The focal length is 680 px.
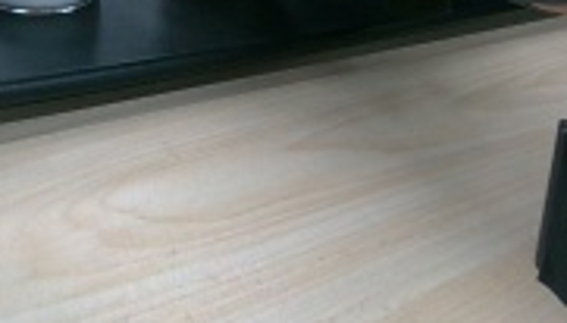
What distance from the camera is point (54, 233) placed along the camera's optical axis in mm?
181

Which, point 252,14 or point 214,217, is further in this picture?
point 252,14

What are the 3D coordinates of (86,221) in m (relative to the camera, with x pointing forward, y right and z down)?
(0.188, -0.056, 0.017)

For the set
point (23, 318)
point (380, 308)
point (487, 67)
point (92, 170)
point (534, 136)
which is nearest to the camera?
point (23, 318)

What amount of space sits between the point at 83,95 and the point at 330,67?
108 millimetres

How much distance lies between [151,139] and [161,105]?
22mm

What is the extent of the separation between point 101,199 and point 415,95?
144mm

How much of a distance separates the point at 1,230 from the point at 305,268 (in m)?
0.083

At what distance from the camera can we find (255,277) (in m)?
0.184

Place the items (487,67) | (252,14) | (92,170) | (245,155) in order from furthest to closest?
(487,67), (252,14), (245,155), (92,170)

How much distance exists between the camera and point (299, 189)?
21.9 centimetres

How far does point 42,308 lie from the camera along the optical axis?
0.526 feet

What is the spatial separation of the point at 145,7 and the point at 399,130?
4.70 inches

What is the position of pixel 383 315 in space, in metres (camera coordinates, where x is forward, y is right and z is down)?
(0.182, 0.025, 0.039)

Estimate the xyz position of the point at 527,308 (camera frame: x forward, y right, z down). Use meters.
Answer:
(0.194, 0.064, 0.039)

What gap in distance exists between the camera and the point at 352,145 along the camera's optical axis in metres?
0.245

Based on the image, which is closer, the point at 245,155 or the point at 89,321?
the point at 89,321

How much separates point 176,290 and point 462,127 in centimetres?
14.3

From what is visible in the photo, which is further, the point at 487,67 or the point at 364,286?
the point at 487,67

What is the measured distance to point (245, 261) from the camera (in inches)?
7.37

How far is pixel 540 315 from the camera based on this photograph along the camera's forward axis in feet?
0.636

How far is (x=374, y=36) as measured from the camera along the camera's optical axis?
300 millimetres

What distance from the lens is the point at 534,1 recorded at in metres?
0.193
